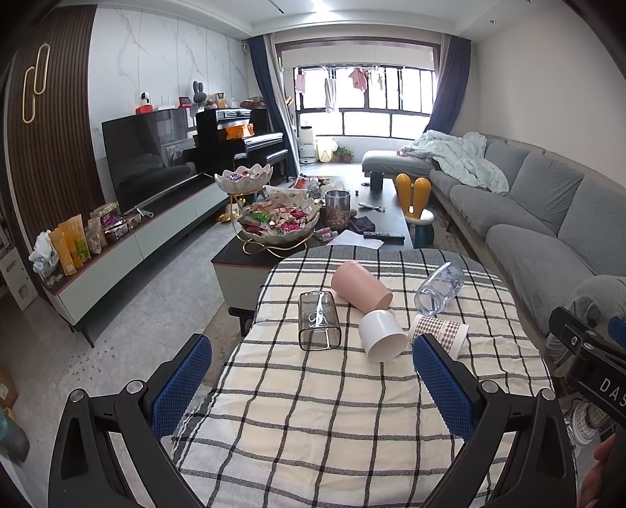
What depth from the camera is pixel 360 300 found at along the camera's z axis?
0.424 metres

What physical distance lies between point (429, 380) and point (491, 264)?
128.1 cm

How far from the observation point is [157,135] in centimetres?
152.5

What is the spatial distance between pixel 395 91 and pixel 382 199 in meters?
3.768

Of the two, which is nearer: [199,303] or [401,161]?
[199,303]

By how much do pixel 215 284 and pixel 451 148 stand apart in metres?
2.552

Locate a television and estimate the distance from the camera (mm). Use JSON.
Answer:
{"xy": [152, 155], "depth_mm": 1530}

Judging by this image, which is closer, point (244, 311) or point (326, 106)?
point (244, 311)

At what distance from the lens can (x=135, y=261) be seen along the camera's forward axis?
1238 mm

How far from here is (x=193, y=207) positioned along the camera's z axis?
179.0 cm

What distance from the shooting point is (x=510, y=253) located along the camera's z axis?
2.681ft

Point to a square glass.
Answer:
(318, 321)

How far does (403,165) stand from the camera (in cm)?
232.7

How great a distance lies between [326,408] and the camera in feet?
0.941

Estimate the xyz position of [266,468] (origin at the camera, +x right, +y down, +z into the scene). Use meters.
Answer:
(-0.057, 0.260, 0.208)

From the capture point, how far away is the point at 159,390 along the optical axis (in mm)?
59

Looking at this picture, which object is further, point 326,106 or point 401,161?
point 326,106

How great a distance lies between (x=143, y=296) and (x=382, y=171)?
7.991 ft

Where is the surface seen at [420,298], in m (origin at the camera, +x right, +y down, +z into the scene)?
(0.202, 0.082, 0.423)
